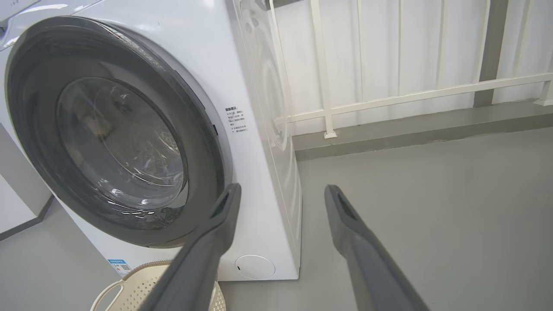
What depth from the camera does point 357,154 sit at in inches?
42.40

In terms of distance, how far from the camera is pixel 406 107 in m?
1.116

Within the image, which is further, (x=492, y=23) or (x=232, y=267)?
(x=492, y=23)

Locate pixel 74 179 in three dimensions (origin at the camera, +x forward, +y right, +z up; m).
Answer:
(0.456, -0.453, -0.055)

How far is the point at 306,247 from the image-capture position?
0.632 metres

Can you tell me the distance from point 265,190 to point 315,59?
2.707 feet

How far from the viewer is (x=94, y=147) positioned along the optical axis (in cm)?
47.1

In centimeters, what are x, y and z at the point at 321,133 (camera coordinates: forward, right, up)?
(115.7, 25.1, 11.7)

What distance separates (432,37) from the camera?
0.932m

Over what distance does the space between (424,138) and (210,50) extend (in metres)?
1.083

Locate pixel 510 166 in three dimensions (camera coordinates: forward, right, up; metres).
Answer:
(0.744, 0.879, -0.041)

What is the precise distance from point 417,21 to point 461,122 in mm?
518

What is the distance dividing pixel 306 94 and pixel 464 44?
757 millimetres

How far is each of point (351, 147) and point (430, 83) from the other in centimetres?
49.6

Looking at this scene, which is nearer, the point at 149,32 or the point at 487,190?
the point at 149,32

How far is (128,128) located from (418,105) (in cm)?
128.2

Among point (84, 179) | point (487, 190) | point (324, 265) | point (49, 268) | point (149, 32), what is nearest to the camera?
point (149, 32)

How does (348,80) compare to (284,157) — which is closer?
(284,157)

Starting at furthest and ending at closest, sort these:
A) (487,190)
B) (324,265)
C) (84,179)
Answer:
1. (487,190)
2. (324,265)
3. (84,179)

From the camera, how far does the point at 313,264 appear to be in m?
0.577

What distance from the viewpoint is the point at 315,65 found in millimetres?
1018

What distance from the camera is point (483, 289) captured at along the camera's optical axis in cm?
42.2

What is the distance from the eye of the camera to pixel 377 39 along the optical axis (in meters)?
0.962
